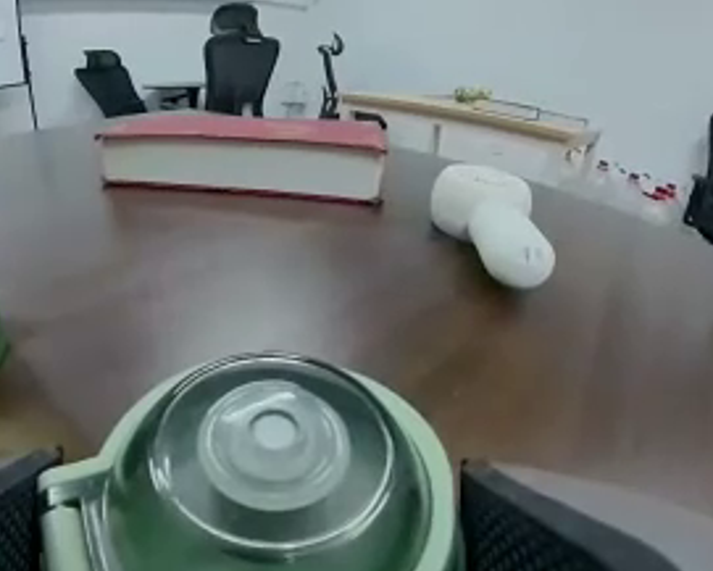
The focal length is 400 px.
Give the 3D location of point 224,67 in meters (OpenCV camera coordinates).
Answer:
(-0.658, -1.174, 1.850)

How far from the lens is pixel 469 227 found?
270mm

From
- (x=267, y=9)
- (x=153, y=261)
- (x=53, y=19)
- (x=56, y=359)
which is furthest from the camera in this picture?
(x=267, y=9)

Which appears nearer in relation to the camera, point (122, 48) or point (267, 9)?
point (122, 48)

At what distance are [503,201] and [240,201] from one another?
0.209 metres

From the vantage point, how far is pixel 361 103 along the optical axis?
65.92 inches

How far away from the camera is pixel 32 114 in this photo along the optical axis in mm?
2061

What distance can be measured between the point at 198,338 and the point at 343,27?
4223mm

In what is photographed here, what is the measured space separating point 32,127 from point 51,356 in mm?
3142

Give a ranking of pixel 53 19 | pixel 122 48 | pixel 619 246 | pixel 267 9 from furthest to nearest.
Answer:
pixel 267 9 > pixel 122 48 > pixel 53 19 > pixel 619 246

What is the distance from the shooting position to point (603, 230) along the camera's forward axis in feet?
1.252

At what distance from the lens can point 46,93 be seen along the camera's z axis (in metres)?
2.130

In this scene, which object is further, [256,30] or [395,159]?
[256,30]

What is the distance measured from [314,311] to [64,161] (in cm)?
45.0

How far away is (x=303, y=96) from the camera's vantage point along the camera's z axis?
405.7 centimetres

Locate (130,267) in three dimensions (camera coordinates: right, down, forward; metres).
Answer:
(-0.134, -0.011, 0.210)

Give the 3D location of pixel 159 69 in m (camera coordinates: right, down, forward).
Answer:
(-1.586, -1.840, 2.768)

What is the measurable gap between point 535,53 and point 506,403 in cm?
335.7

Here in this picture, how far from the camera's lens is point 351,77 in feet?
12.173

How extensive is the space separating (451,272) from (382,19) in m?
3.864

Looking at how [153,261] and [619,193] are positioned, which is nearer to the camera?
[153,261]

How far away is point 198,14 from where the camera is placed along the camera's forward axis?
9.204 ft

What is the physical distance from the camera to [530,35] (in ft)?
8.730
